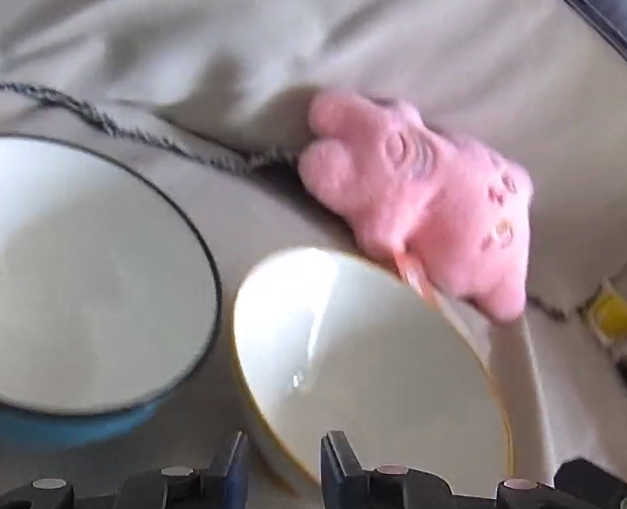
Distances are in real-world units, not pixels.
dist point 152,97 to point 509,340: 14 inches
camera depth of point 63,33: 15 inches
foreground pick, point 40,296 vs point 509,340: point 40,296
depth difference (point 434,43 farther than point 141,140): 3 inches
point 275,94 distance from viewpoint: 18 inches
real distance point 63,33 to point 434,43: 12 inches
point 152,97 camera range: 17 inches
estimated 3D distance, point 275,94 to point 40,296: 11 inches
